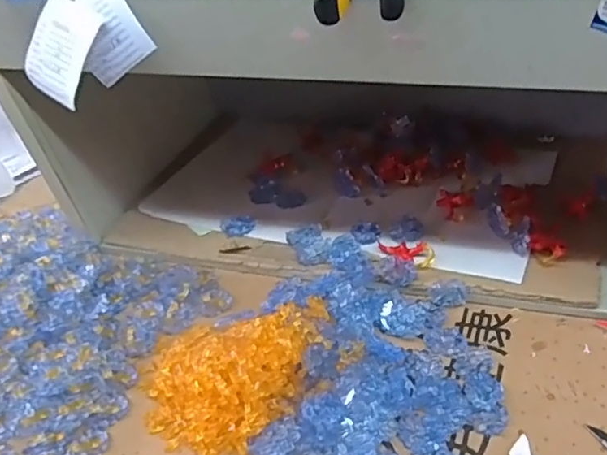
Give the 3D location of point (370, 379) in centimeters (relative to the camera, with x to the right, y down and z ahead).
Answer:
(5.6, 12.5, 45.4)

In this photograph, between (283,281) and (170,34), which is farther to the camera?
(283,281)

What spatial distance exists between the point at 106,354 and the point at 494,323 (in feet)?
1.173

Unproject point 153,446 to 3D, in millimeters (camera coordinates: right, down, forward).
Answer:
(-118, 178, 467)

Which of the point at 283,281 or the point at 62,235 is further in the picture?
the point at 62,235

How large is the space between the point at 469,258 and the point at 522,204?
82 millimetres

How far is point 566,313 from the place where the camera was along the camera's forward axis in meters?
0.479

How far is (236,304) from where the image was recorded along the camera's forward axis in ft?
1.926

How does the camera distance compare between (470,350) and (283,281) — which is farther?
(283,281)

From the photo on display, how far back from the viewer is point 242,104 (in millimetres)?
881

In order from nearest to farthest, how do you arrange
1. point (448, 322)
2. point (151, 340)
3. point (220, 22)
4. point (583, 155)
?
1. point (220, 22)
2. point (448, 322)
3. point (151, 340)
4. point (583, 155)

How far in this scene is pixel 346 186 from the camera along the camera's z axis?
2.213ft

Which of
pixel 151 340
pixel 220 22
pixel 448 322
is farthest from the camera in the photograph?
pixel 151 340

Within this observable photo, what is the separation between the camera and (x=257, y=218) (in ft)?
2.171

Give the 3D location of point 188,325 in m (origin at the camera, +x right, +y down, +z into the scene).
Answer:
(-0.109, 0.098, 0.571)

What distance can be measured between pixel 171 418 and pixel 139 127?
1.322 feet

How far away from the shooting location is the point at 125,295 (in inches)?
24.16

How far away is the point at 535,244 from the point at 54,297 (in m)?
0.478

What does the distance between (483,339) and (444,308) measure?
5.1 cm

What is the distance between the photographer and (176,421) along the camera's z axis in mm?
476

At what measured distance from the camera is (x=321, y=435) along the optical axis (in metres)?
0.429

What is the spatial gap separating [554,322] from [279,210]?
1.079 ft

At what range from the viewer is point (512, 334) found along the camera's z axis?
48.4 cm
